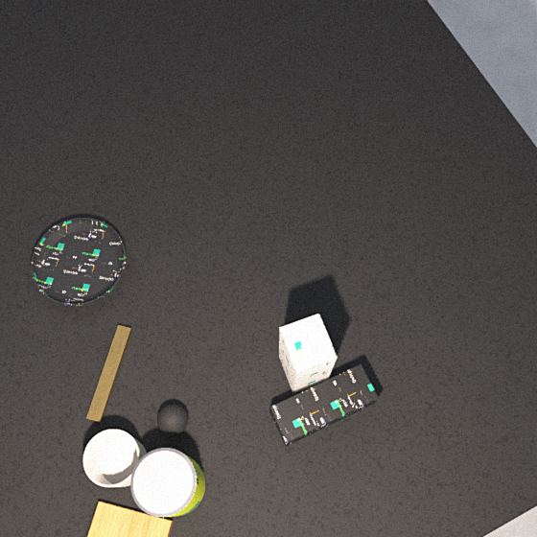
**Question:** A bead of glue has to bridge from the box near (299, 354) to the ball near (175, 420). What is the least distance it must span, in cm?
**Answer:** 13.9

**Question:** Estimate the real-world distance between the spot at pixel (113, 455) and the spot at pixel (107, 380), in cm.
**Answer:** 9.9

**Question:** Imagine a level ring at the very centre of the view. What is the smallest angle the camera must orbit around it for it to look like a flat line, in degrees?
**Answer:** 70

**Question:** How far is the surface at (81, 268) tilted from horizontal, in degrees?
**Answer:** 0

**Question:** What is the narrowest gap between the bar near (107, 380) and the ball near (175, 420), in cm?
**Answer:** 7.5

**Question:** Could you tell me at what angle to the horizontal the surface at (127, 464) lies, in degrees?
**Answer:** 0

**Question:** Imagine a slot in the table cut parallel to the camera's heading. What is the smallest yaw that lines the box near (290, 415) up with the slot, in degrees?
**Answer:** 66

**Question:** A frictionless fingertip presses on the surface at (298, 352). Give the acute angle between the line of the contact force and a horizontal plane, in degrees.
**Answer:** 90

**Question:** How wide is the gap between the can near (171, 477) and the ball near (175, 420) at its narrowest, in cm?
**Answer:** 2.3

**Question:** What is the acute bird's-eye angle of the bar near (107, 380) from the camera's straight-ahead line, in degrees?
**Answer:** 15

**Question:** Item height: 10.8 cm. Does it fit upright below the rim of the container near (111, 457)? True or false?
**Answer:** false

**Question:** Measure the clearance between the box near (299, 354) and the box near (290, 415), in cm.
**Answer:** 0.4

